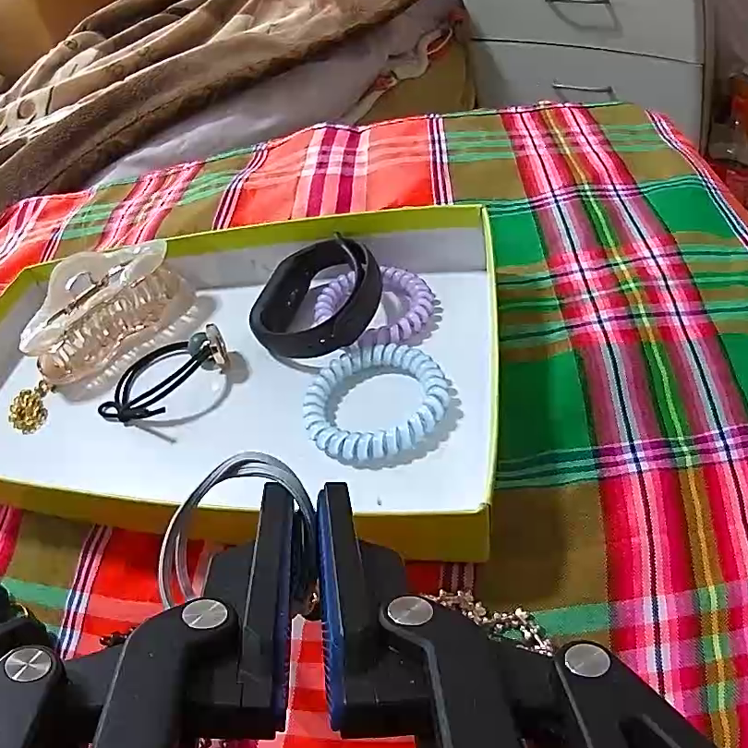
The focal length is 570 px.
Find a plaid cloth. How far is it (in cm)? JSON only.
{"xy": [695, 503], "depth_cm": 15.0}
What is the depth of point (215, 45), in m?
0.671
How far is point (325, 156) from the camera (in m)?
0.362
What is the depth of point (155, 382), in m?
0.260
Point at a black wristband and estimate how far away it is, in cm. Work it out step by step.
Position in the image: (280, 299)
Edges: (252, 329), (380, 273)
Apparent size = √((380 − 252)² + (329 − 273)²) = 140 px
Real size ≈ 5.9 cm
Depth = focal length × real size ÷ apparent size = 570 × 5.9 ÷ 140 = 24.0 cm
